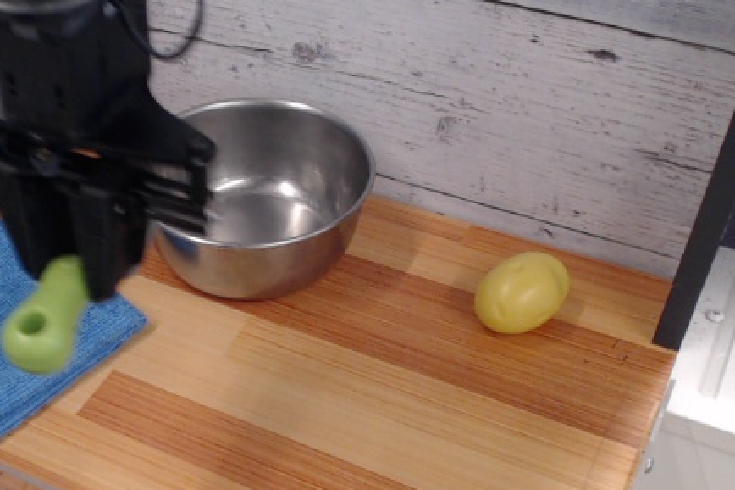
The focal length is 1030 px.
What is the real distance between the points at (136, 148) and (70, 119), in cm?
2.1
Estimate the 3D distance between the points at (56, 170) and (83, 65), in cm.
4.6
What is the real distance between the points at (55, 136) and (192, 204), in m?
0.046
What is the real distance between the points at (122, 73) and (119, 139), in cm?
2.7
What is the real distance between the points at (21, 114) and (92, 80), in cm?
2.6
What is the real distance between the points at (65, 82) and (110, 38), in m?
0.022
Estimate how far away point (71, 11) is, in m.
0.278
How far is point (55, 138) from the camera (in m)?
0.311
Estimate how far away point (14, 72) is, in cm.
30.2
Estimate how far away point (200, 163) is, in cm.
31.1
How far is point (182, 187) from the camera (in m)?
0.320
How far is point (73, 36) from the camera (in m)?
0.287
